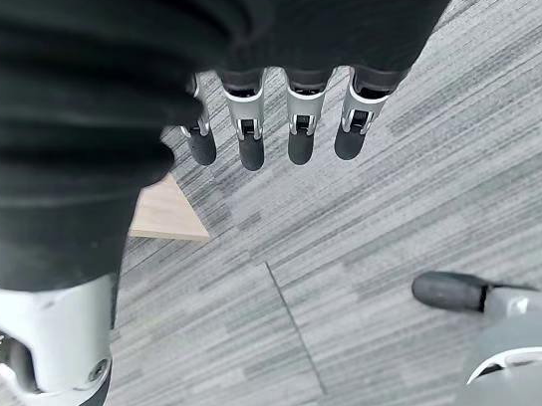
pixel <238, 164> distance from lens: 77 centimeters
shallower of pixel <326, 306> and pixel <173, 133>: pixel <326, 306>
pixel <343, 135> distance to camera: 17 centimeters
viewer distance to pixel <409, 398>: 57 centimeters
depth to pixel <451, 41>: 62 centimeters
